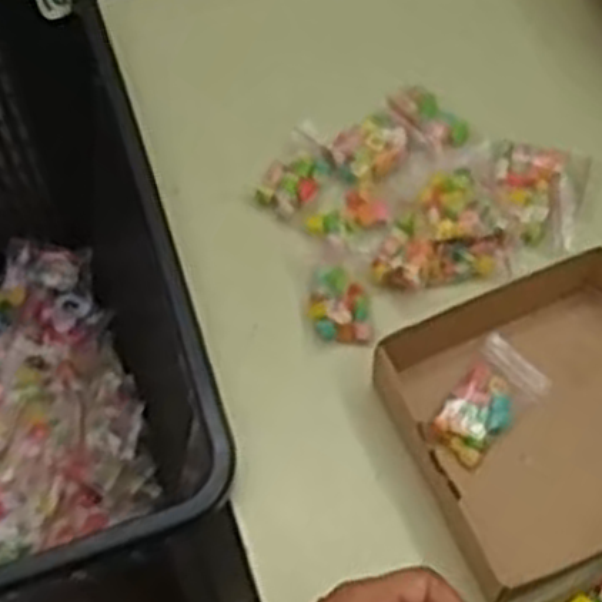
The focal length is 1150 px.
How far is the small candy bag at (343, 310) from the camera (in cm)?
73.3
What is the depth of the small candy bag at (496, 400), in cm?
71.1
